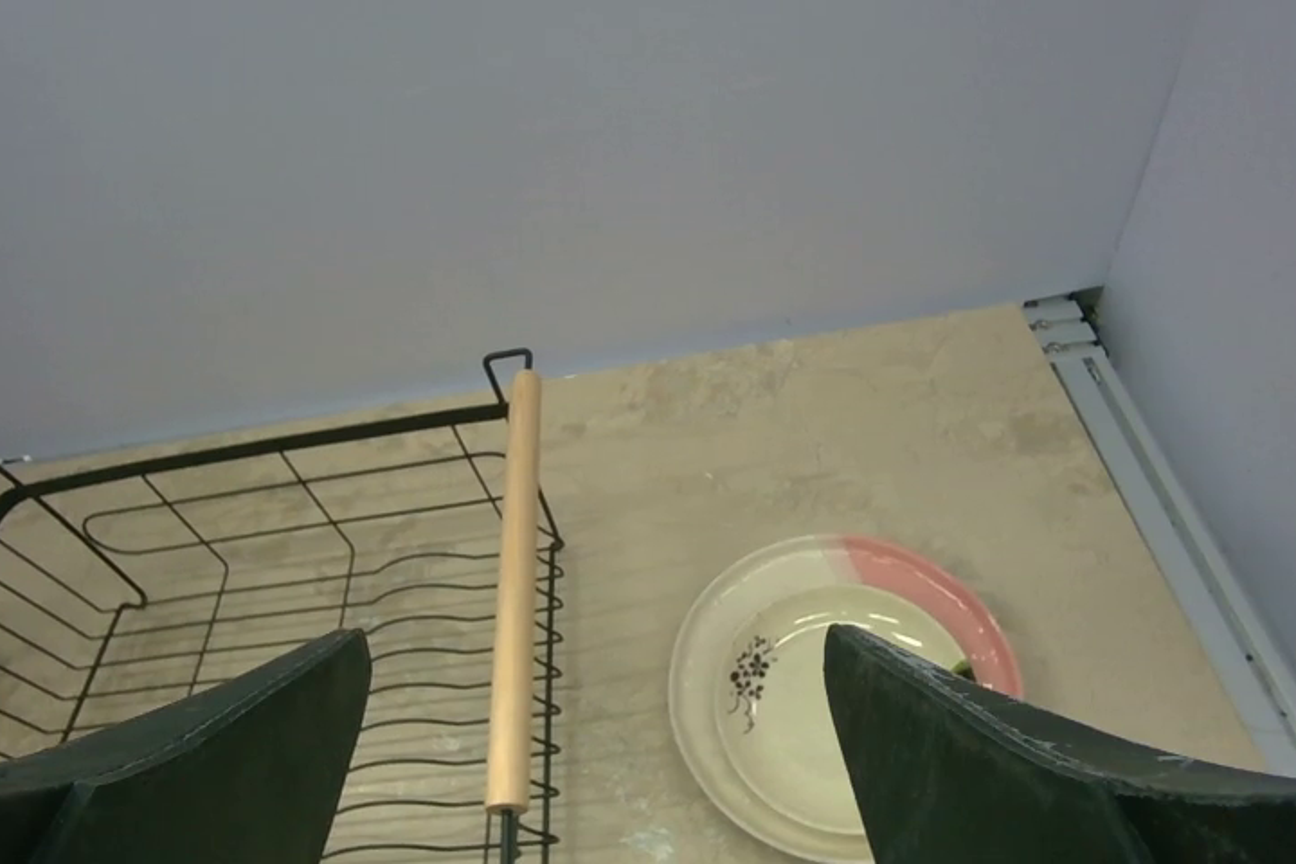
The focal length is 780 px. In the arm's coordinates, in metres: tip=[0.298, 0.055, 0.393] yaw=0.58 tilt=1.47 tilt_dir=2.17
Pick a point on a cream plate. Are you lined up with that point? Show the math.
Cream plate: at (771, 701)
Going straight down, the gripper lands: below the picture
Gap right in the picture: about 0.024 m
Gap up in the picture: about 0.144 m
Picture right, in the arm's axes = (cos(yaw), sin(yaw)) = (cos(0.58), sin(0.58)) = (0.836, 0.548)
Picture up, in the arm's axes = (-sin(yaw), cos(yaw)) = (-0.548, 0.836)
Move = gap right * picture right + gap up * picture up = 0.024 * (0.836, 0.548) + 0.144 * (-0.548, 0.836) = (-0.059, 0.134) m
Target = tip + move = (0.298, 0.055) + (-0.059, 0.134) = (0.239, 0.189) m
Distance to move = sqrt((-0.059)^2 + 0.134^2) = 0.146 m
Lined up (within 0.02 m)? 0.146 >= 0.02, so no
